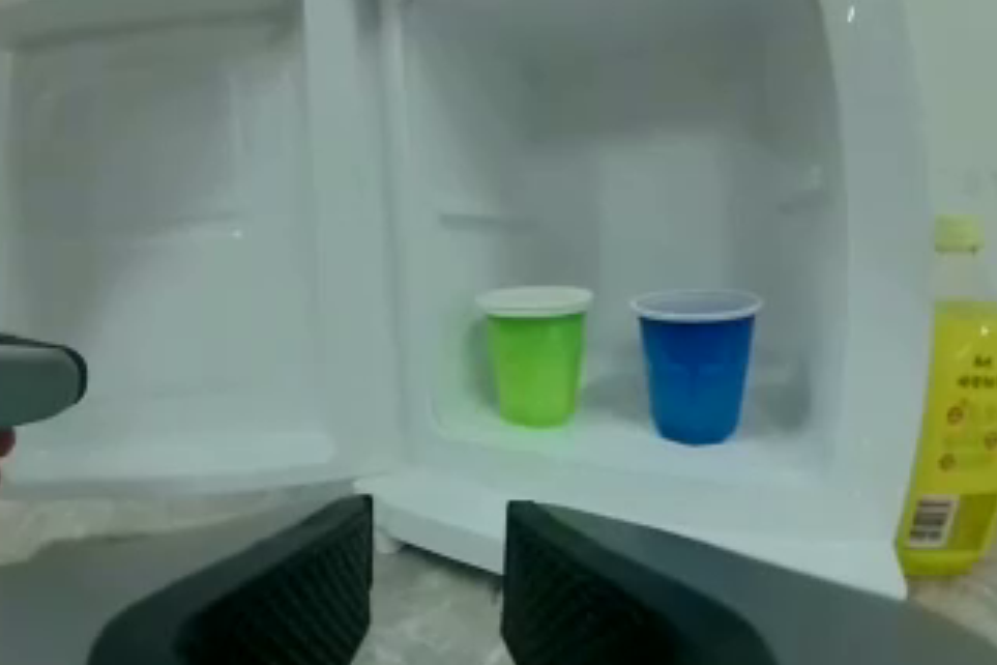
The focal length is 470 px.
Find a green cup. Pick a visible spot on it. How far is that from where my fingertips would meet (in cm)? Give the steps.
Where the fingertips would meet: pixel (409, 493), depth ~ 10.7 cm
Green cup: pixel (529, 324), depth ~ 25.6 cm
Forward = object depth - fingertip depth = 25.6 - 10.7 = 14.9 cm
Right of the fingertips ~ 5.7 cm
Down from the fingertips ~ -2.4 cm
Total distance = sqrt(forward**2 + right**2 + down**2) = sqrt(14.9**2 + 5.7**2 + (-2.4)**2) = 16.1 cm
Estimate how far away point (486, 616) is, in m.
0.211
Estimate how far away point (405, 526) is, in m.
0.245
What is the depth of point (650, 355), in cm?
23.4
